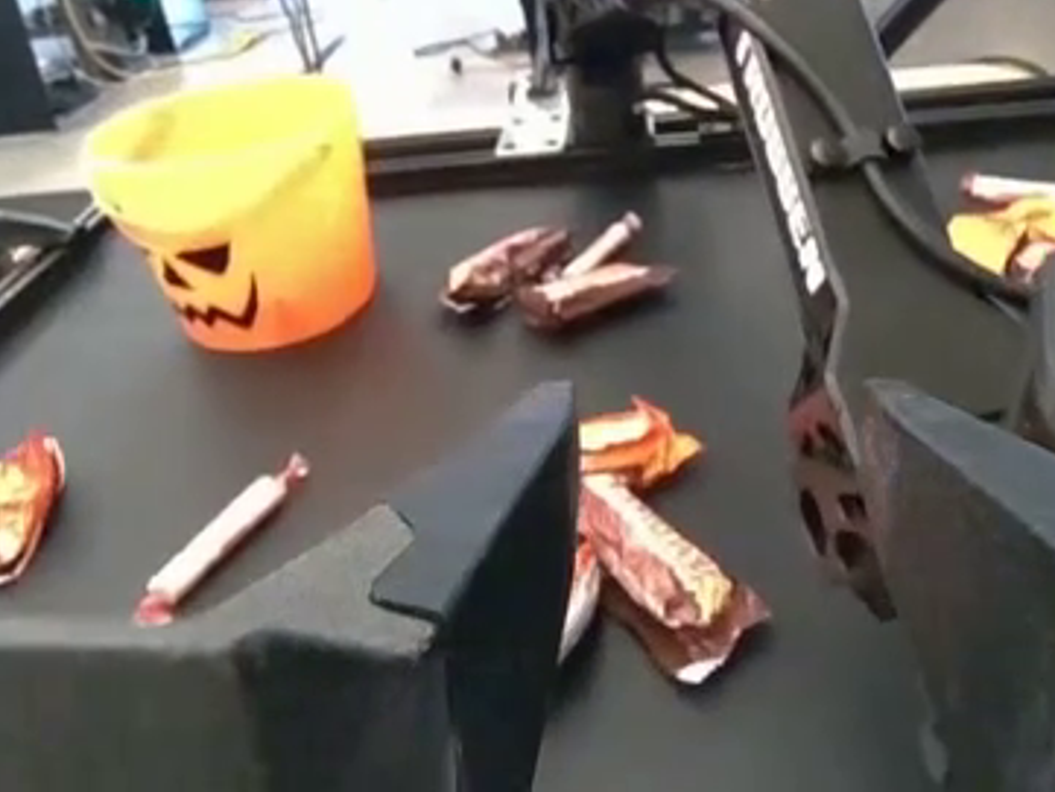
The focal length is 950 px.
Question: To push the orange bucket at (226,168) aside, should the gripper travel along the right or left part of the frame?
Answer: Left

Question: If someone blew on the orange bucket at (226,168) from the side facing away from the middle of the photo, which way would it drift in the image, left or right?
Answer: Right

